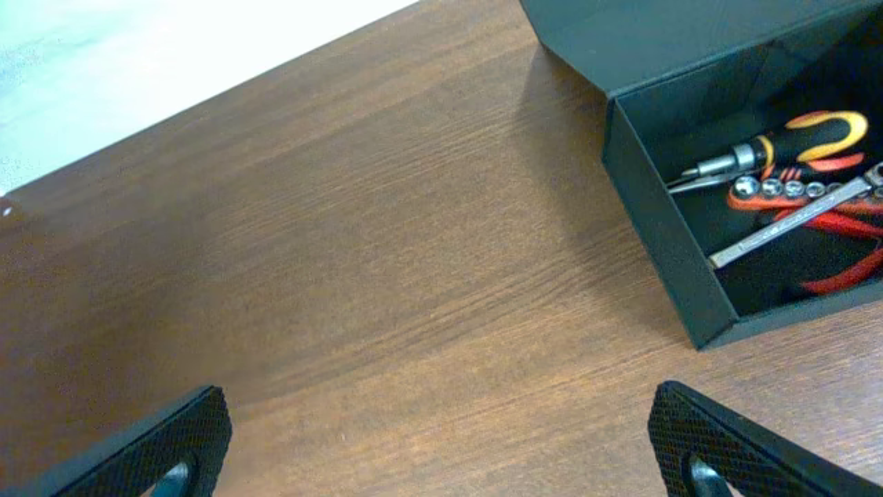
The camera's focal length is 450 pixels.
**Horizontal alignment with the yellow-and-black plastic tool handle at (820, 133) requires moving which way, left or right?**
right

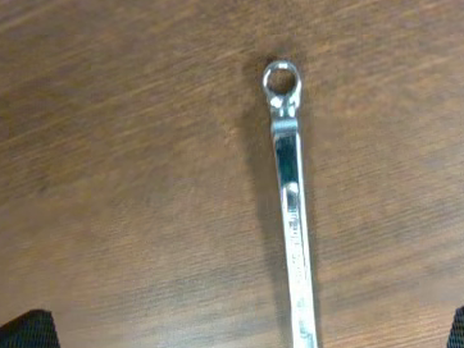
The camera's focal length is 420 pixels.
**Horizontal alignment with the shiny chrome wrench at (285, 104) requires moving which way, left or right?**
right

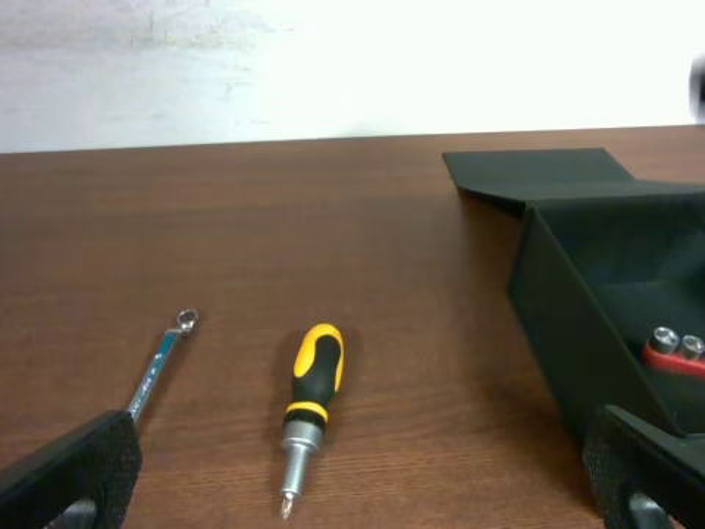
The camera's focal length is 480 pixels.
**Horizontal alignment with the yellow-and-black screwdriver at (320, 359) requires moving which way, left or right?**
left

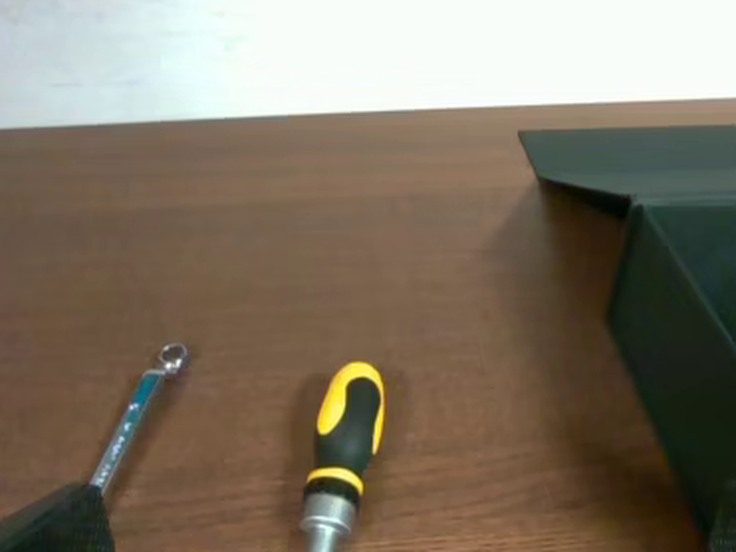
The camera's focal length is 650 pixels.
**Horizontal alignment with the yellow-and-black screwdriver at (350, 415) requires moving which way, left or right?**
left

